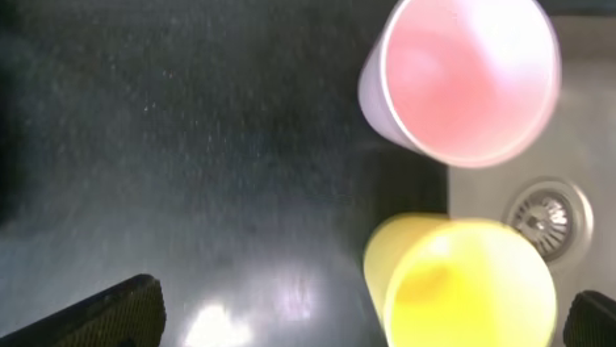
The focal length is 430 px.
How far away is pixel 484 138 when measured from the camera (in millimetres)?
181

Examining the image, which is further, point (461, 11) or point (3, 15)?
point (3, 15)

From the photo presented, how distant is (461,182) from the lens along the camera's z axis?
0.260 m

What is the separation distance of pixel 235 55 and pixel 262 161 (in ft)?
0.194

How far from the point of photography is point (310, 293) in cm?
24.8

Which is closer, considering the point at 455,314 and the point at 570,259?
the point at 455,314

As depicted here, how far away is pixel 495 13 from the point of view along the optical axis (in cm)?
17.2

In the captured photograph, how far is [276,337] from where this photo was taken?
0.807 ft

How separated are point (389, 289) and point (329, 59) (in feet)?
0.457

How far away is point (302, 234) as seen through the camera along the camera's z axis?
24.7 centimetres

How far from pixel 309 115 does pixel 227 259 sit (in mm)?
93

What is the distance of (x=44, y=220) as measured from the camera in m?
0.226

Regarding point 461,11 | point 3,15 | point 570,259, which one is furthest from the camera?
point 570,259

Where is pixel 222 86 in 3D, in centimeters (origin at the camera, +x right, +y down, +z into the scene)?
(-4.6, -4.8, 23.7)

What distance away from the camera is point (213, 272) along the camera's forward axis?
24.0cm

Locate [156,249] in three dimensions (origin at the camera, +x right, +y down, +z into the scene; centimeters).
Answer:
(-8.1, 4.1, 23.5)

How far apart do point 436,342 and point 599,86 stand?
0.208 meters

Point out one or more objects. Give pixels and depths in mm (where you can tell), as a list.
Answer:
- pink cup (470, 67)
- yellow cup (465, 310): 216 mm
